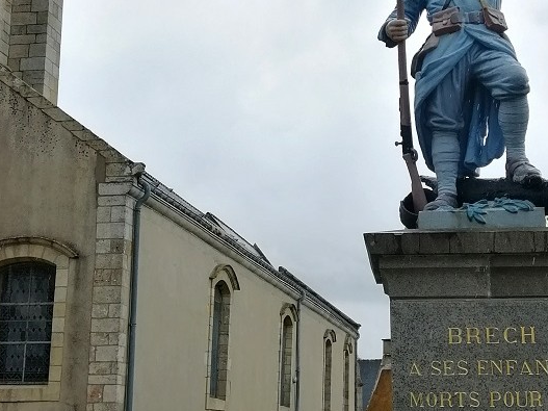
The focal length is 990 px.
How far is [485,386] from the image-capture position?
6701mm

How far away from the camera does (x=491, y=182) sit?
24.5 ft

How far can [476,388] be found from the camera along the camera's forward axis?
6.70 m

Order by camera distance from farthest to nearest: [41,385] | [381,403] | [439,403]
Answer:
1. [381,403]
2. [41,385]
3. [439,403]

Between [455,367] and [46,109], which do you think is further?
[46,109]

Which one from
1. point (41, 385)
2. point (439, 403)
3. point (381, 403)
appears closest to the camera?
point (439, 403)

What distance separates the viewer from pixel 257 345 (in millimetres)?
22968

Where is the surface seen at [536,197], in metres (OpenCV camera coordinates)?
(1.92, -0.06, 7.22)

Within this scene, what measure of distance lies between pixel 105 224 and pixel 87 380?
2.27 m

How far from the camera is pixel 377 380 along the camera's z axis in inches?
1824

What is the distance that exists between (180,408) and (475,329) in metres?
11.2

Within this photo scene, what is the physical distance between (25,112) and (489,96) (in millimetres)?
9548

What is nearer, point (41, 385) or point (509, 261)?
point (509, 261)

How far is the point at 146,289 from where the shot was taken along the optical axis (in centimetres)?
1570

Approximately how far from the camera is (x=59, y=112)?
599 inches

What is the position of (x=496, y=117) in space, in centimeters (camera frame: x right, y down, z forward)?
(174, -69, 768)

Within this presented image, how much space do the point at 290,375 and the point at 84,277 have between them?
1256cm

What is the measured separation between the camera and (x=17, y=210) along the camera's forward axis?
15194 millimetres

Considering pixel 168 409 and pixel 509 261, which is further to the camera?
pixel 168 409

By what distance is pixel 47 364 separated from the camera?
14.9 m

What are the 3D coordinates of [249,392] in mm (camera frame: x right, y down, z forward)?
(-546, 4120, 22087)

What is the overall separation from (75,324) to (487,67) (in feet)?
29.5

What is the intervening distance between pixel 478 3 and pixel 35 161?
9.30 metres
